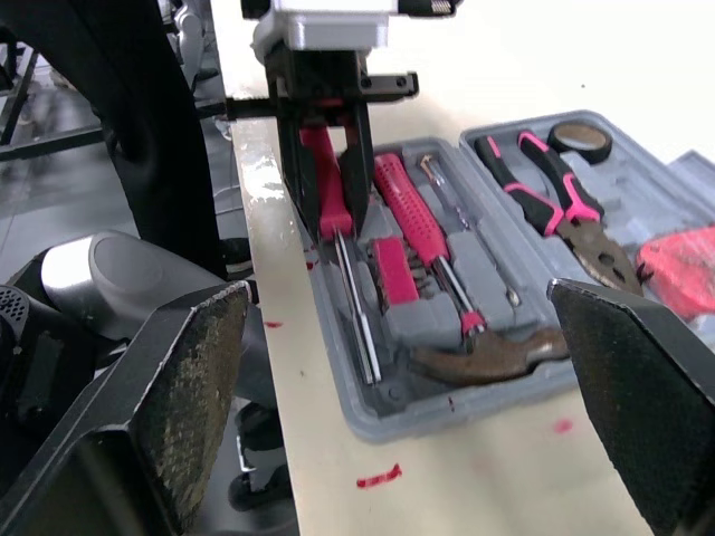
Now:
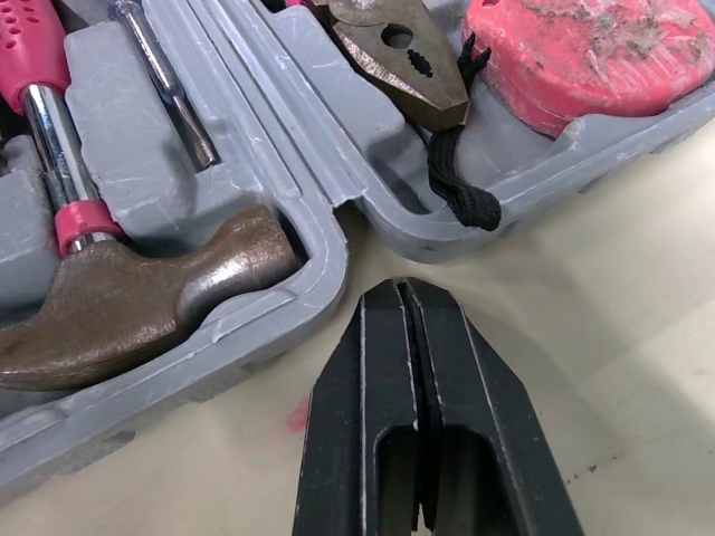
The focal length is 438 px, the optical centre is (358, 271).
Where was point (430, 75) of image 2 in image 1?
[624, 282]
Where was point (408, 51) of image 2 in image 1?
[613, 268]
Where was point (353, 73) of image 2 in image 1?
[586, 274]
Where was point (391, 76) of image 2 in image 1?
[604, 278]
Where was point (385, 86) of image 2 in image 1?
[601, 282]
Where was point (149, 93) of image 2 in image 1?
[493, 268]
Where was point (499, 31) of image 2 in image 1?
[660, 266]
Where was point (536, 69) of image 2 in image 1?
[680, 288]
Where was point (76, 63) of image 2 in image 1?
[458, 249]
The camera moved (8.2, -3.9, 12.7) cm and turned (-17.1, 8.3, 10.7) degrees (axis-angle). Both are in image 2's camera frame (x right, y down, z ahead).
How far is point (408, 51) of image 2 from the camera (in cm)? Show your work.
Match in image 1: (613, 268)
Lens distortion: small
Without the rotation = (613, 268) rotated by (17.1, -8.3, -10.7) degrees = (530, 96)
Shift in x = 530 - 408 = 122 px
Pixels from centre = 530 - 358 = 172 px
Depth = (focal length * move right - pixels from centre * move ahead) / shift = (438 * 8.2 - 172 * 12.7) / 122 = (3591.6 - 2184.4) / 122 = 1407.2 / 122 = 11.5 cm
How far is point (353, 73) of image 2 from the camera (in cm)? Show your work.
Match in image 1: (586, 274)
Lens distortion: small
Without the rotation = (586, 274) rotated by (17.1, -8.3, -10.7) degrees = (505, 107)
Shift in x = 505 - 353 = 152 px
Pixels from centre = 505 - 358 = 147 px
Depth = (focal length * move right - pixels from centre * move ahead) / shift = (438 * 8.2 - 147 * 12.7) / 152 = (3591.6 - 1866.9) / 152 = 1724.7 / 152 = 11.3 cm
